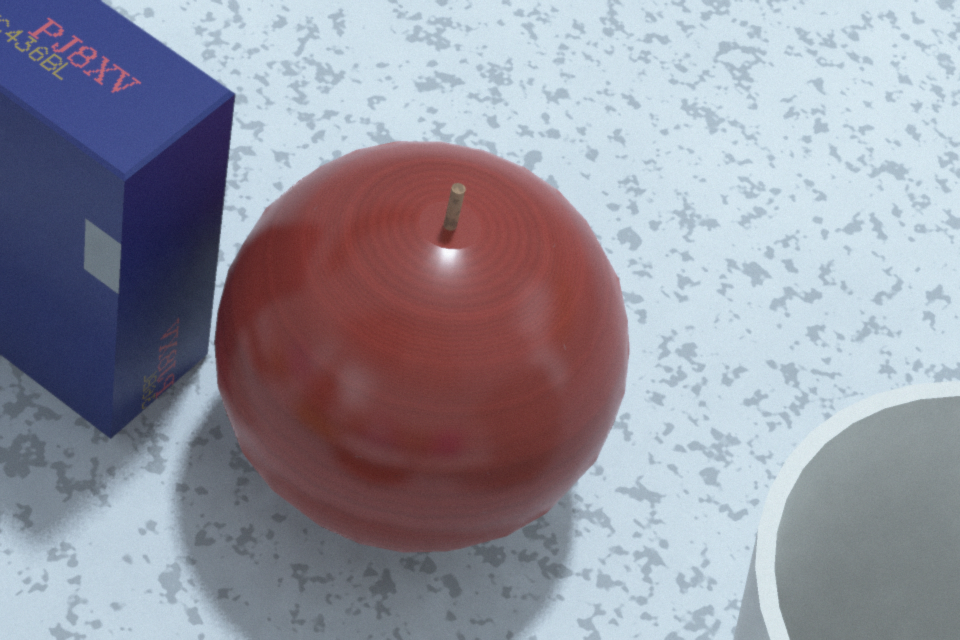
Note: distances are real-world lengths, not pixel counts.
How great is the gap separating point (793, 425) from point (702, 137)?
0.082m

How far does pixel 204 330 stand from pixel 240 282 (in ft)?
0.154

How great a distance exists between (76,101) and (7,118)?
0.014m

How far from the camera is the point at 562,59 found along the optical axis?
0.546 metres

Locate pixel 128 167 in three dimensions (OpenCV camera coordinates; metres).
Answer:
(-0.061, -0.027, 0.398)

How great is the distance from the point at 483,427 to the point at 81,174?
0.276 ft

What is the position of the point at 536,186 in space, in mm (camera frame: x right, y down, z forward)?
(11, -25, 429)

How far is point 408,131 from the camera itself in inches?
20.64

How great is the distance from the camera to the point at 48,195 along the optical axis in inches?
16.40

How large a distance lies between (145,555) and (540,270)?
0.326 ft

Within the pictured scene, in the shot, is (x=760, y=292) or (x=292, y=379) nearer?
(x=292, y=379)

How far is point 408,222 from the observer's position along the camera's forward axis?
0.411 m

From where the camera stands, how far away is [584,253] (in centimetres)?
42.4

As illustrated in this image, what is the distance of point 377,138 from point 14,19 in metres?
0.123

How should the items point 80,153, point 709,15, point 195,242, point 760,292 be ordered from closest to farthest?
point 80,153, point 195,242, point 760,292, point 709,15

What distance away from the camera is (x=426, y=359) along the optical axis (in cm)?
40.2

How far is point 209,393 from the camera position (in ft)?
1.546

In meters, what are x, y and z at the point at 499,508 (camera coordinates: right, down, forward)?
(0.004, 0.035, 0.419)

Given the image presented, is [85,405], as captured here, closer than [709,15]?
Yes

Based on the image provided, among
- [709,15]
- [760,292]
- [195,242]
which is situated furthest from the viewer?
[709,15]

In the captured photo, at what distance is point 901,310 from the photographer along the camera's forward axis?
1.689 feet

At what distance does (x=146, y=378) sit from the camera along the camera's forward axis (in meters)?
0.457
